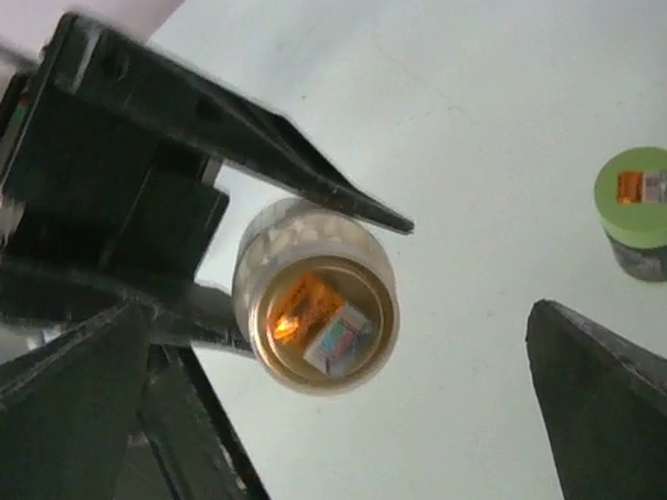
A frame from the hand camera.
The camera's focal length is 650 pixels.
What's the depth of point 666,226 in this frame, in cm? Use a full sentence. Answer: The z-distance from the camera to point 666,226 is 32.7 cm.
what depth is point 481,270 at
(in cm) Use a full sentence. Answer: Along the camera's viewing axis, point 481,270 is 47.9 cm out.
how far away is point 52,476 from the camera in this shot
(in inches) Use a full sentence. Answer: Point 52,476 appears at a camera distance of 4.0 in.
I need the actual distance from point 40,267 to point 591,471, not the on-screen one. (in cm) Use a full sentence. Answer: Taking depth into account, point 40,267 and point 591,471 are 15.9 cm apart.
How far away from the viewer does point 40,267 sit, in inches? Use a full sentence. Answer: The range from the camera to point 40,267 is 7.7 in.
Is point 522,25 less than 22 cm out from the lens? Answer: No.
